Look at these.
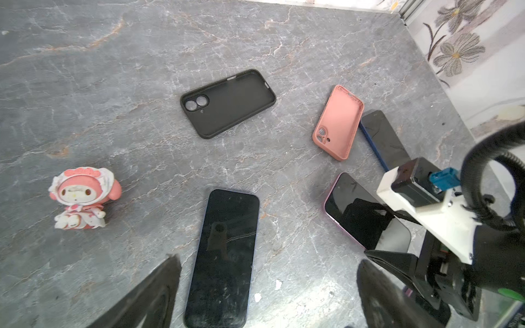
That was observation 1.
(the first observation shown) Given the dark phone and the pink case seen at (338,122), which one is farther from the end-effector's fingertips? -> The pink case.
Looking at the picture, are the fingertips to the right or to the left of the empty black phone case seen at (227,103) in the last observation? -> Right.
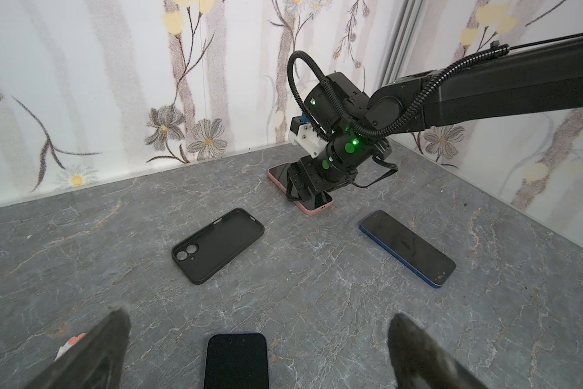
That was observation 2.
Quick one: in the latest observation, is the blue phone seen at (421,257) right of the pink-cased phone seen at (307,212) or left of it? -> Right.
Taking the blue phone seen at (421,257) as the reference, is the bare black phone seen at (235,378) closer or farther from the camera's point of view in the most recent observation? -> Closer.
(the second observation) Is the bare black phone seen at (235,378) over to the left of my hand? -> Yep.
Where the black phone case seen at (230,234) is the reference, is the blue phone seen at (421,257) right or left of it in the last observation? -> Right.
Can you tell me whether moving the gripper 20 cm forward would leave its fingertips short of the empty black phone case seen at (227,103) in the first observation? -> Yep.
